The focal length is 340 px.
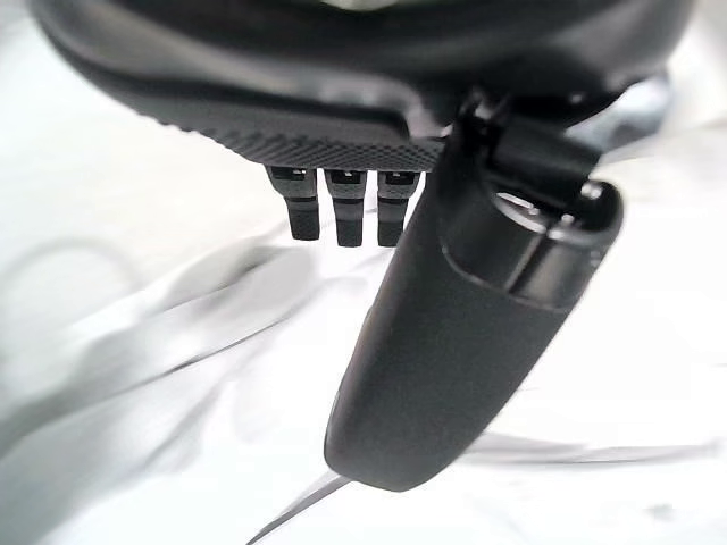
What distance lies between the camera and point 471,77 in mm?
45

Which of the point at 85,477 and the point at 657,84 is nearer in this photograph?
the point at 657,84

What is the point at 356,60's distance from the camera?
0.043 metres

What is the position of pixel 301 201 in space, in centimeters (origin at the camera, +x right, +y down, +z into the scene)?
(-3.1, -3.3, 13.5)

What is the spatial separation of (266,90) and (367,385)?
52mm

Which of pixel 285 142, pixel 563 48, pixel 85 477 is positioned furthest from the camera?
pixel 85 477

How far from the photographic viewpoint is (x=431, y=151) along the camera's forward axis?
0.065 meters

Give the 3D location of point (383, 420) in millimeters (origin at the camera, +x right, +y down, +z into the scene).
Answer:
(1, 27, 69)

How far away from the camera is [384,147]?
6.3 cm

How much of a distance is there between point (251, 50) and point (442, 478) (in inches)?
9.97

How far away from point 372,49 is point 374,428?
65 mm

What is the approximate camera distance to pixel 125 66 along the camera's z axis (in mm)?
44

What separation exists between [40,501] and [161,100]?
0.197 metres

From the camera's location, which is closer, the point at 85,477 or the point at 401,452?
the point at 401,452

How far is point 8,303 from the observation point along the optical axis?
0.162 m

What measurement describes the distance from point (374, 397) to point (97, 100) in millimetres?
225

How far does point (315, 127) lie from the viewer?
5.6 cm

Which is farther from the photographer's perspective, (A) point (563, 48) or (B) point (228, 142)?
(B) point (228, 142)

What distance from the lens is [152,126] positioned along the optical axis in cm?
19.6

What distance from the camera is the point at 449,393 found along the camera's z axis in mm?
61

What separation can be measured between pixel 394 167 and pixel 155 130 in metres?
0.187

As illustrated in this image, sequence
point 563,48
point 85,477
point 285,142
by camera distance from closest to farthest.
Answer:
point 563,48
point 285,142
point 85,477

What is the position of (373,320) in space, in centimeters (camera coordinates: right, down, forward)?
(-0.1, 0.6, 6.3)
